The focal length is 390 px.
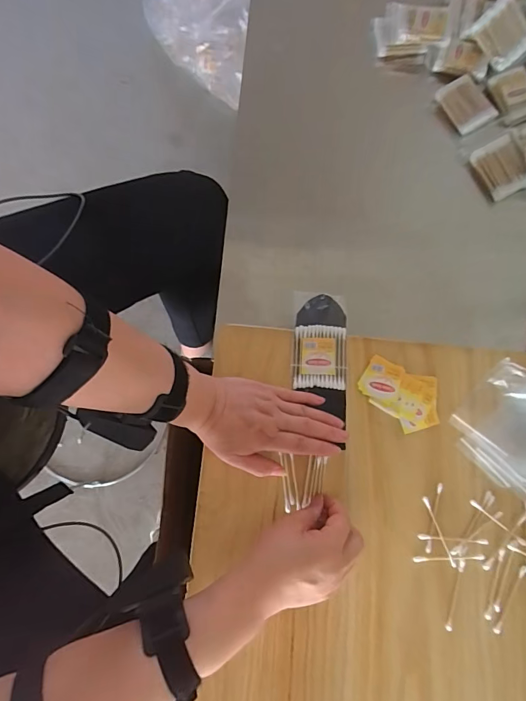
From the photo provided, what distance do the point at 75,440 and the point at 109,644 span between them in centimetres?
68.7

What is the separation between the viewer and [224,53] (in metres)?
1.040

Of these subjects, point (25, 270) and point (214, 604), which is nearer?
point (25, 270)

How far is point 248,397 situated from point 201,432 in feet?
0.205

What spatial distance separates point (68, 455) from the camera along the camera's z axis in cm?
92.6

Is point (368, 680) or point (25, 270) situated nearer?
point (25, 270)

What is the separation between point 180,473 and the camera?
21.24 inches

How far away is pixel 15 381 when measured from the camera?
240 millimetres

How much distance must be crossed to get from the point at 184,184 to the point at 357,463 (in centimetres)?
43.1

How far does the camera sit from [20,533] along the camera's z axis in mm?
465

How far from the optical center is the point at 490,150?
0.521 m

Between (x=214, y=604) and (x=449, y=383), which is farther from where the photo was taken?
(x=449, y=383)

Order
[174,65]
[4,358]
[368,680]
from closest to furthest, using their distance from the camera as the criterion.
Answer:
[4,358] < [368,680] < [174,65]

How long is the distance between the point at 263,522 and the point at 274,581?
0.284ft

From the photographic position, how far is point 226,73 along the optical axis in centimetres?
104.1

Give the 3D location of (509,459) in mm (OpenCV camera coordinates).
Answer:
(271, 120, 414)

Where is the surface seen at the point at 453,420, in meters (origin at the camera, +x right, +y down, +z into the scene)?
(0.218, 0.080, 0.433)

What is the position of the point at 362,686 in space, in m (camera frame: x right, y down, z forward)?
(0.103, 0.347, 0.390)

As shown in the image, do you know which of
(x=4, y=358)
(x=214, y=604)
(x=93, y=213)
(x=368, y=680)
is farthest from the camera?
(x=93, y=213)

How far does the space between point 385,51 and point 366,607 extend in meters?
0.730

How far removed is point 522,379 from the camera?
1.378 ft

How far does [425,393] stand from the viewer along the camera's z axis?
439 mm

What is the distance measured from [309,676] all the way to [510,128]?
726 mm
